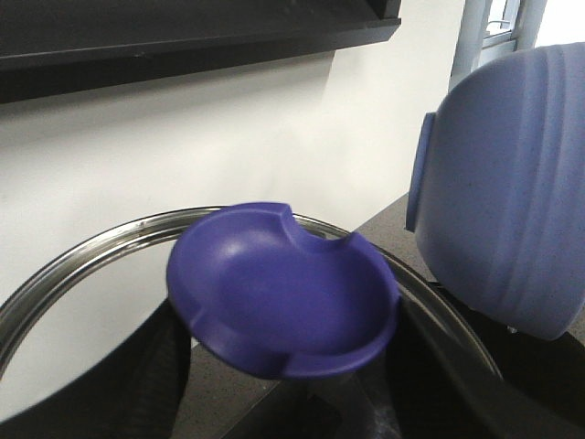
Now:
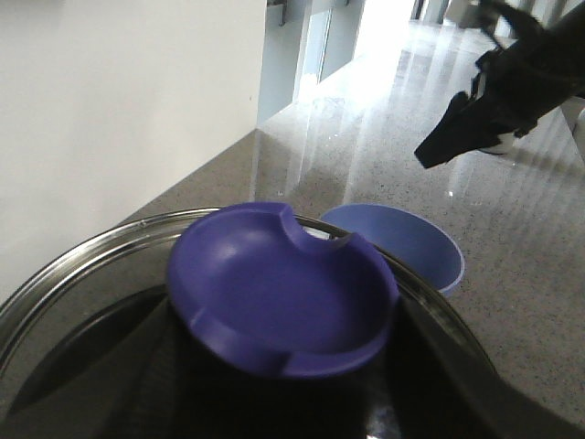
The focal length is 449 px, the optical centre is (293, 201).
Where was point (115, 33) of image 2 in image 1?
[348, 108]
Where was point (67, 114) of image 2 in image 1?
[314, 166]
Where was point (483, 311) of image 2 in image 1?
out of view
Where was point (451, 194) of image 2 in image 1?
out of view
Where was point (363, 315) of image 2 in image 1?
on the gripper
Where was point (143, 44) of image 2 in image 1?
[363, 114]
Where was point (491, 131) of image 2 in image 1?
out of view
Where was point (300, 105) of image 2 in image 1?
hidden
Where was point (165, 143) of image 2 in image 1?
[366, 188]
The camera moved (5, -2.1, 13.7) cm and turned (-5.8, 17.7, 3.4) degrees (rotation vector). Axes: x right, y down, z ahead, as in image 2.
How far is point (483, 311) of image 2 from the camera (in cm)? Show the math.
Same point in image 1: out of view, so can't triangulate
Depth by eye ≈ 48.4 cm
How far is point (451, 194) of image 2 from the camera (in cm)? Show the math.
Same point in image 1: out of view, so can't triangulate
Depth by eye ≈ 70.2 cm
